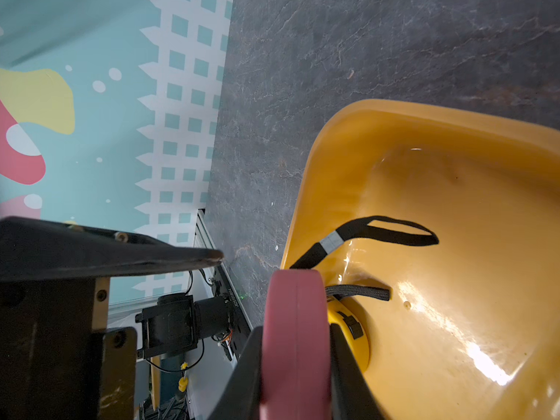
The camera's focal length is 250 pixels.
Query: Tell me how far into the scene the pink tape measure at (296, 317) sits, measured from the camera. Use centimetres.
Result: 7.7 cm.
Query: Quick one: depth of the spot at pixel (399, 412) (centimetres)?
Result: 19.1 cm.
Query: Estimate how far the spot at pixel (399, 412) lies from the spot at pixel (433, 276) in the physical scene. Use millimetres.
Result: 107 mm.
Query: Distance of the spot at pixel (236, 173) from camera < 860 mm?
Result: Yes.
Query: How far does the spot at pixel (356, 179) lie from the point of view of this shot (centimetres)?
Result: 20.6 cm.
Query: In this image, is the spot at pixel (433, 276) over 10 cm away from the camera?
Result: Yes.
